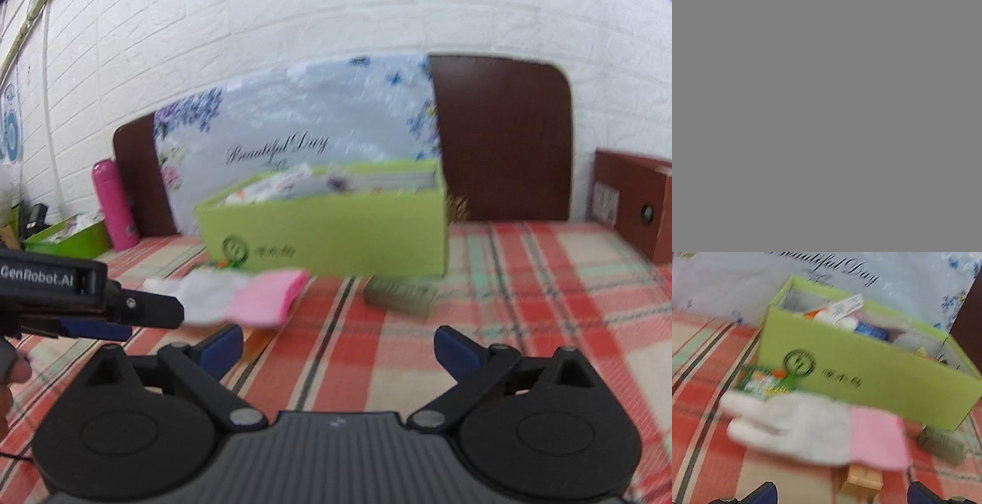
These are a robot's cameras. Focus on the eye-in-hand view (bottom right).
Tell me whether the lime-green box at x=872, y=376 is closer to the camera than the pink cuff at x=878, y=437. No.
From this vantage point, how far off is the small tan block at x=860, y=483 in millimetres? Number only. 208
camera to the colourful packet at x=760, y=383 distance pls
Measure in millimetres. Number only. 277
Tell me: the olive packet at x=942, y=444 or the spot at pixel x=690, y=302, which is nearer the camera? olive packet at x=942, y=444
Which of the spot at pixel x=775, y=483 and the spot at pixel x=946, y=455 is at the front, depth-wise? spot at pixel x=775, y=483
